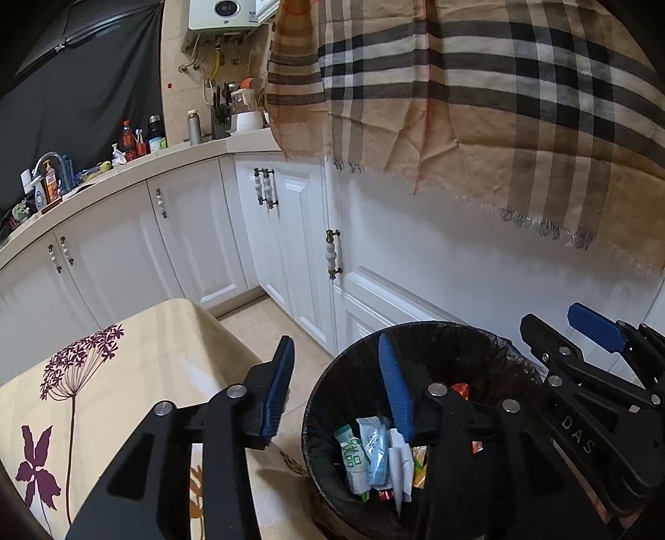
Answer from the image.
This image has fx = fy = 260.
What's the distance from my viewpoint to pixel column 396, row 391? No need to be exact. 3 inches
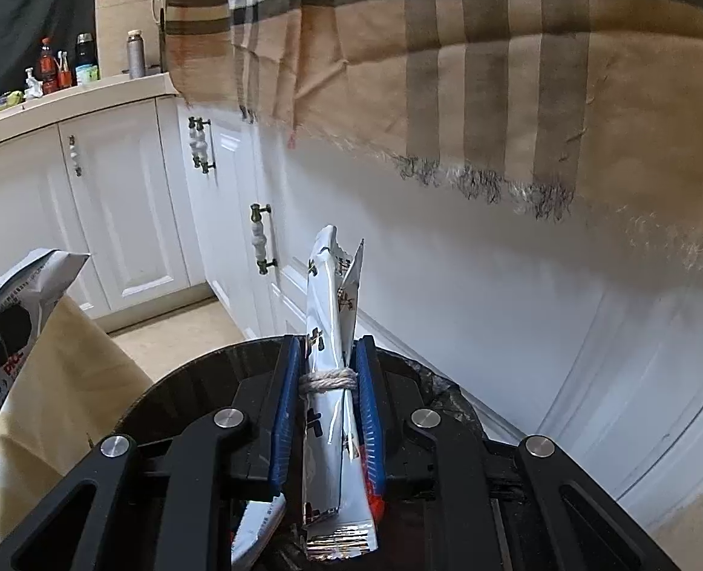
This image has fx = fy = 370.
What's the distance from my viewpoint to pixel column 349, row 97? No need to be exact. 9 inches
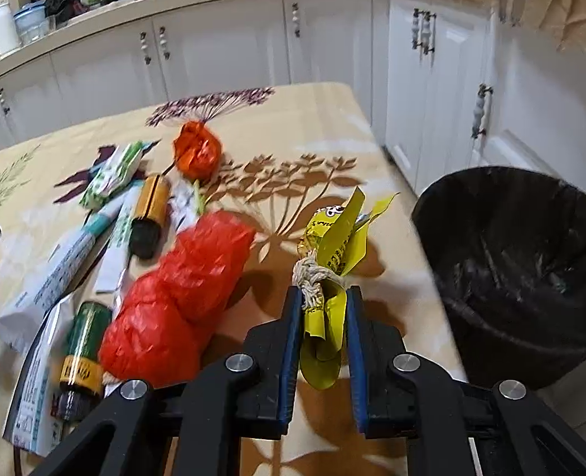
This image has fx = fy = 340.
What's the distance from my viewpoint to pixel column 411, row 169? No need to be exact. 43 inches
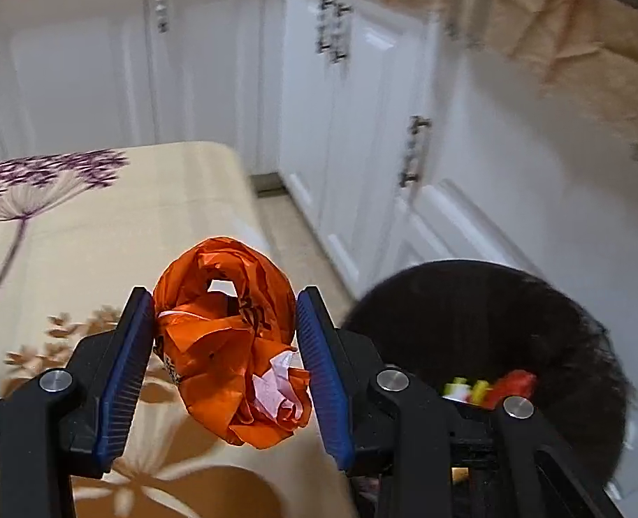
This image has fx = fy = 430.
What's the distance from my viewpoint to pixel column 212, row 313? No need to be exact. 4 inches
